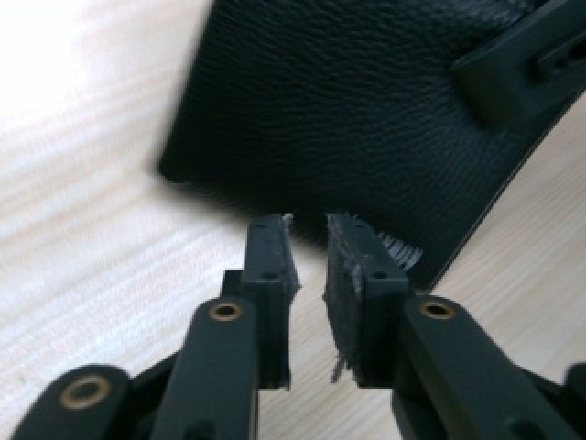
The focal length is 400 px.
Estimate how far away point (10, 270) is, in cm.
13.9
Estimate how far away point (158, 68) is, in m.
0.184
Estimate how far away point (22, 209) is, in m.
0.148
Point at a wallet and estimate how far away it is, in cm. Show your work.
Pixel: (345, 101)
Edge pixels: (205, 29), (520, 164)
Span in the image = sqrt((520 - 205)^2 + (164 - 29)^2) = 343 px
True span ≈ 11.7 cm
Distance = focal length * true span / span in the image = 400 * 11.7 / 343 = 13.6 cm
